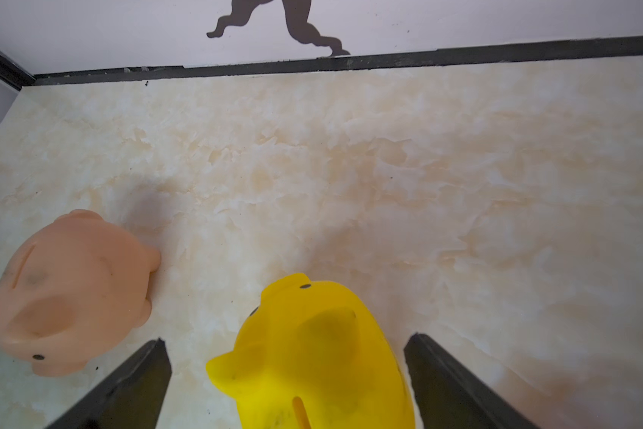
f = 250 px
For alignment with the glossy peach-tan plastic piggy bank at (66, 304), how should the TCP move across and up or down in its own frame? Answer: 16.5 cm left and 5.6 cm down
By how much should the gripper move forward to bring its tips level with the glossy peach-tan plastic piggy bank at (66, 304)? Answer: 7.5 cm
